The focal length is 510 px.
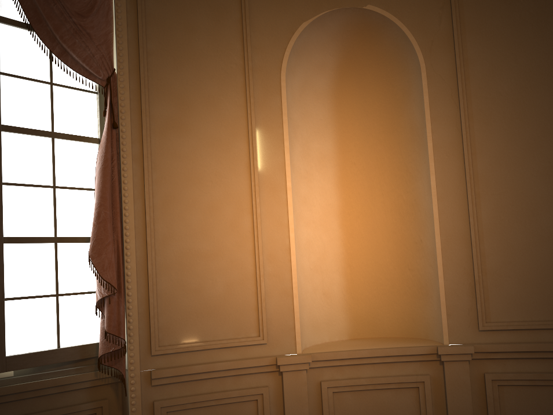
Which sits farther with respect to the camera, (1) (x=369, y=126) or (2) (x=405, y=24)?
(1) (x=369, y=126)

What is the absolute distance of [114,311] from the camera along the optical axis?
9.60ft

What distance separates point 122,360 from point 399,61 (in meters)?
2.68

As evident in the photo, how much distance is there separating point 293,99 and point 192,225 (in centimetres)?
116

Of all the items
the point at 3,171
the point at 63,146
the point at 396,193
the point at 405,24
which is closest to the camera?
the point at 3,171

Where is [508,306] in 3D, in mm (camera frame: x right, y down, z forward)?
(1432, 610, 3091)

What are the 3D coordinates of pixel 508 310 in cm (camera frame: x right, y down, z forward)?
(143, 64, 309)

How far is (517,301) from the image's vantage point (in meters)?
3.08

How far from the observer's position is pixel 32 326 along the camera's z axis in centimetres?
289

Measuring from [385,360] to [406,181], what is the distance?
1.24 meters

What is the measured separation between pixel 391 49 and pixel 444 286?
5.56ft

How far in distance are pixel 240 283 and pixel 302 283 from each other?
47cm

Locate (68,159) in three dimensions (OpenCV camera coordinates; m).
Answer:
(-1.25, -0.29, 3.16)

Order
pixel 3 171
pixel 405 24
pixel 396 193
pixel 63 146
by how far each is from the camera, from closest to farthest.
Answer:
pixel 3 171 < pixel 63 146 < pixel 405 24 < pixel 396 193

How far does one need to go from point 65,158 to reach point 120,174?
0.35 m

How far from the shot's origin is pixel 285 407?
3.11 metres

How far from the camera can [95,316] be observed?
315cm

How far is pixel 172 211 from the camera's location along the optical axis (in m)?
3.17

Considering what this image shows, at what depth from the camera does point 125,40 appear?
321 centimetres

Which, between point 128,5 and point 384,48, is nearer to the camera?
point 128,5

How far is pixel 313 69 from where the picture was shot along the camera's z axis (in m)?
3.78

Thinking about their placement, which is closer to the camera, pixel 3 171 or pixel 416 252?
pixel 3 171

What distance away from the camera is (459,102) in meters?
3.30
